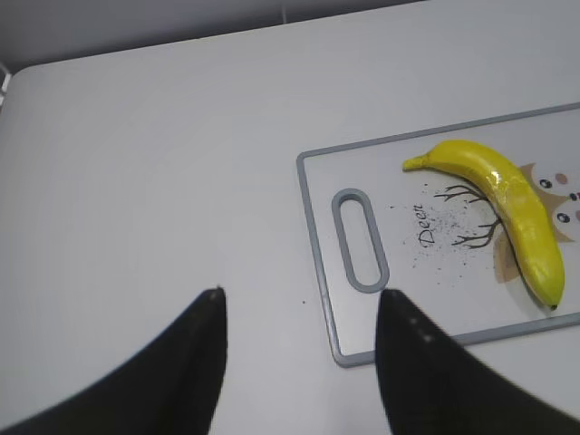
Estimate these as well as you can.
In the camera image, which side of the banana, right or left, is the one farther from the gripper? right
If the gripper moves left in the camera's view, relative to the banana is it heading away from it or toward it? away from it
